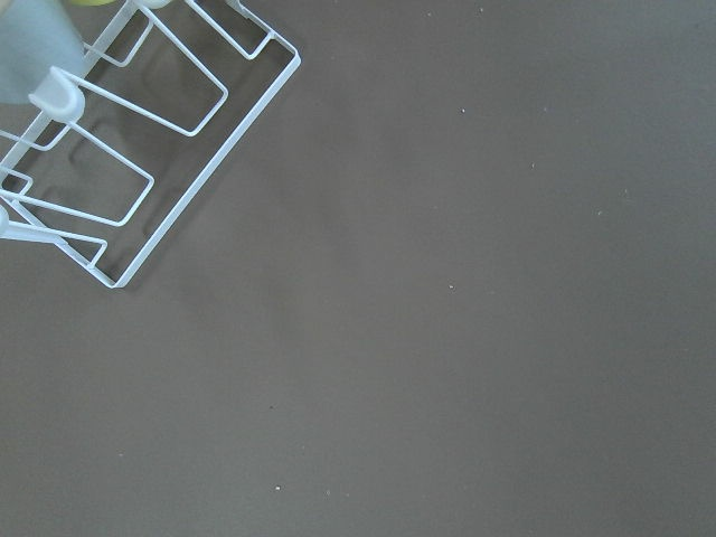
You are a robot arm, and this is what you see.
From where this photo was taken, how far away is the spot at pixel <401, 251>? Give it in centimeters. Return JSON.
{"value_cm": 39.1}

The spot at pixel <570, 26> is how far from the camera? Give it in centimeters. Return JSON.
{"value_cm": 38.5}

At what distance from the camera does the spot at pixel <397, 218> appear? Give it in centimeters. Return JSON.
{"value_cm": 39.2}

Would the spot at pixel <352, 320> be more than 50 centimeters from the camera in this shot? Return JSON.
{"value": false}

